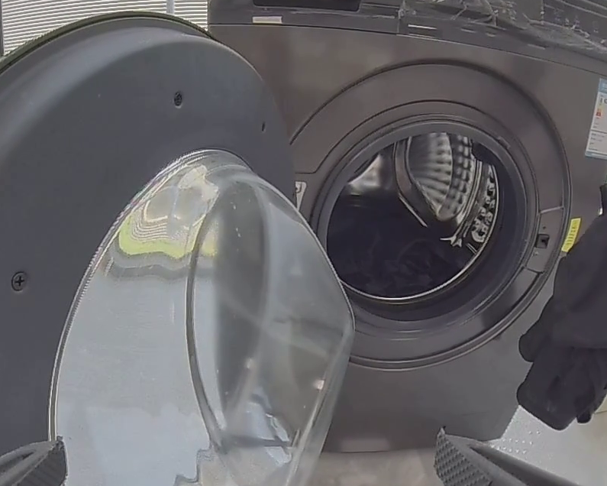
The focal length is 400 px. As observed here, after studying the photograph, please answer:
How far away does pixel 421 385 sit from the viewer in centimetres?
65.1

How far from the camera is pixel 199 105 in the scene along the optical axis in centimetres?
22.4

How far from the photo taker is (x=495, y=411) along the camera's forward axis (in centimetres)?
70.9

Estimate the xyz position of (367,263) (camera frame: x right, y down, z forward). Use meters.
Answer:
(0.112, 0.035, 0.695)

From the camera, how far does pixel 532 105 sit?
0.476 meters

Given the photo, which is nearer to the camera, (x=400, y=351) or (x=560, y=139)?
(x=560, y=139)

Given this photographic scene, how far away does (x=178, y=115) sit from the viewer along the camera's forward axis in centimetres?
20.5

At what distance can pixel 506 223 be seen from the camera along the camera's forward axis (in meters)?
0.571

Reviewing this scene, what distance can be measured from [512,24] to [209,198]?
438 millimetres

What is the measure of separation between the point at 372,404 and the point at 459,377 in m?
0.157

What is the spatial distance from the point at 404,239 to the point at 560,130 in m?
0.300

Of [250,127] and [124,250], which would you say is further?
[250,127]

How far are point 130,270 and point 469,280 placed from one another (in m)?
0.579

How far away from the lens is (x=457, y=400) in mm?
679

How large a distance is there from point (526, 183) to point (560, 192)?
0.064 metres

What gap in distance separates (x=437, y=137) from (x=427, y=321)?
274mm

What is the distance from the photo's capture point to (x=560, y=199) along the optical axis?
538 millimetres

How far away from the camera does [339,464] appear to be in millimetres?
702

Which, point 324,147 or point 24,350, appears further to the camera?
point 324,147

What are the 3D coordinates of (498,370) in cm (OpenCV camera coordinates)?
(34.9, 22.3, 65.9)

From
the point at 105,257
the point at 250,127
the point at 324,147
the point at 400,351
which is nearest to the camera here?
the point at 105,257

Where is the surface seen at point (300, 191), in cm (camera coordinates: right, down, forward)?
(-0.4, -6.5, 49.8)

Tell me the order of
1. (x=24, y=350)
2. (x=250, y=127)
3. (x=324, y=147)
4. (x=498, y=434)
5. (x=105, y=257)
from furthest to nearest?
(x=498, y=434)
(x=324, y=147)
(x=250, y=127)
(x=105, y=257)
(x=24, y=350)
